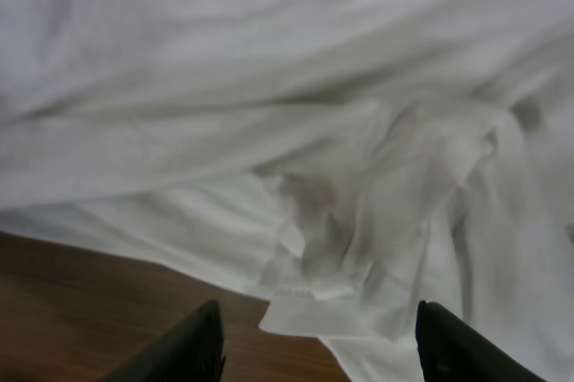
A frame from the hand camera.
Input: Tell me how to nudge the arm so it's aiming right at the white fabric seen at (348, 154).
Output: Right: 0.009m / up: 0.021m.
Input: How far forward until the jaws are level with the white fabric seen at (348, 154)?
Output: 0.076m.
